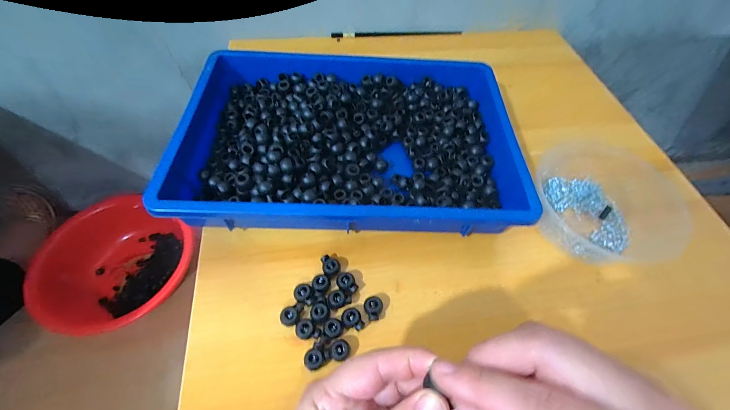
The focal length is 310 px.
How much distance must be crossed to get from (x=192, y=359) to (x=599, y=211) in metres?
0.444

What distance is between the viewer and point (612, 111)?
0.467 metres

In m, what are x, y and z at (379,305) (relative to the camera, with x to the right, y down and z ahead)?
(0.014, 0.093, 0.291)

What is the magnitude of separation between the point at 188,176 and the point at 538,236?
1.261 feet

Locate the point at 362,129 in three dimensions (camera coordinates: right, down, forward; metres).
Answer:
(-0.002, -0.094, 0.385)

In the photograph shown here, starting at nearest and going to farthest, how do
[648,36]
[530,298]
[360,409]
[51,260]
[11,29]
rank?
[360,409], [530,298], [11,29], [648,36], [51,260]

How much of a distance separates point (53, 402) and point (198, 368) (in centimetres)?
69.1

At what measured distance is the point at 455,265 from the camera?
1.080 ft

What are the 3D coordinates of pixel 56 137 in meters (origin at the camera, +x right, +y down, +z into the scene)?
(-0.618, -0.135, 0.627)

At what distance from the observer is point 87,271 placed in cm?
78.9

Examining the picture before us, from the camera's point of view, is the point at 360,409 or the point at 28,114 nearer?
the point at 360,409

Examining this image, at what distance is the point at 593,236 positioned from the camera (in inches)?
13.55

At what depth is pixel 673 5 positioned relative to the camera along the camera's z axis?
0.589 m

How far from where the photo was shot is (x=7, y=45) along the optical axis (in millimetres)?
486

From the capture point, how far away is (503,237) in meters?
0.344

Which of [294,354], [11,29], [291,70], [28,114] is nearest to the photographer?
[294,354]

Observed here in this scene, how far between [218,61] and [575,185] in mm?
464

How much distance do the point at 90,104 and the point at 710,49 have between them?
125.9 cm

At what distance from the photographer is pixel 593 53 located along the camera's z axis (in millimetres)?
645

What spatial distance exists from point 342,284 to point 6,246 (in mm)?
1065

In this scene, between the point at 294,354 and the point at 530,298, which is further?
the point at 530,298

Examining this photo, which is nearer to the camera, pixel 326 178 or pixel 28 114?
pixel 326 178

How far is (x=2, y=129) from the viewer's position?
0.581 m
